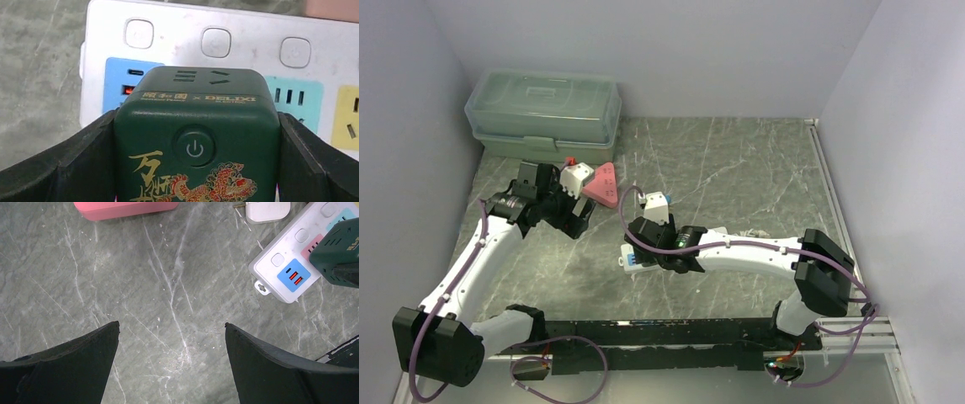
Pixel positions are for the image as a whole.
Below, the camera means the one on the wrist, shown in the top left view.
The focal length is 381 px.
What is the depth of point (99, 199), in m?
0.118
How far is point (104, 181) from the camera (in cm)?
12.2
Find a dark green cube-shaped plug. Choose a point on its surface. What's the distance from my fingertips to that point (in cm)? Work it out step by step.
Where the fingertips would meet: at (201, 121), depth ~ 14.9 cm
Dark green cube-shaped plug: at (197, 171), depth ~ 12.4 cm
Ahead = object depth - fingertip depth = 12.4 - 14.9 = -2.5 cm
Right of the fingertips ~ 0.0 cm
Down from the fingertips ~ 1.3 cm
Distance = sqrt(ahead**2 + right**2 + down**2) = sqrt((-2.5)**2 + 0.0**2 + 1.3**2) = 2.8 cm
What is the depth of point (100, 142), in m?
0.118
